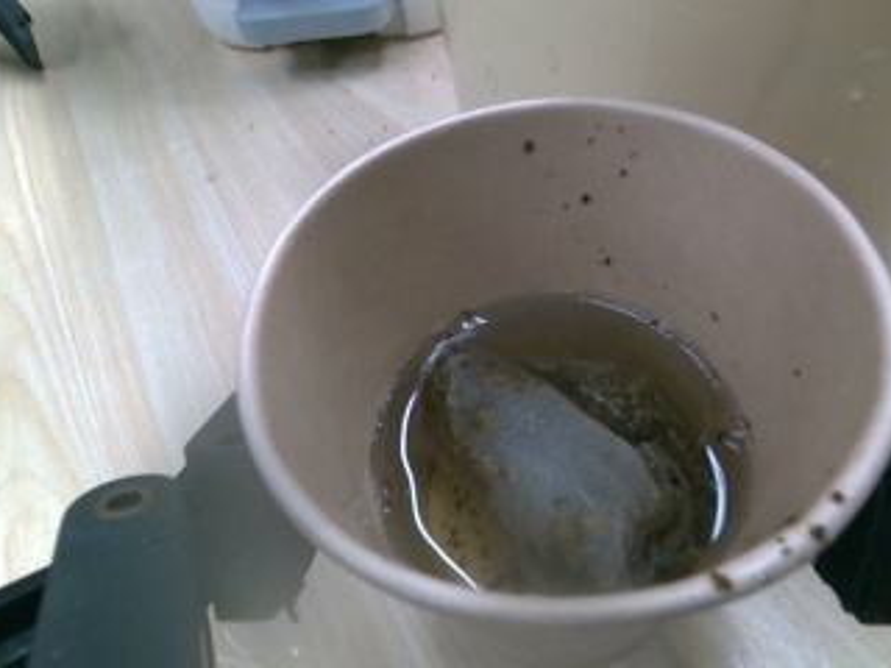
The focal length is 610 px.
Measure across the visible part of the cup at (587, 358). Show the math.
True size: about 6.9 cm
Edge pixels: (281, 503), (858, 231)
Size in pixels = sqrt((858 - 281)^2 + (503 - 231)^2) = 638 px
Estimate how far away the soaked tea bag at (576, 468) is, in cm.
8.9
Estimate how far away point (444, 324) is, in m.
0.104
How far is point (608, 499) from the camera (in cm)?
8.3
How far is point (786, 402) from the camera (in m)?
0.080
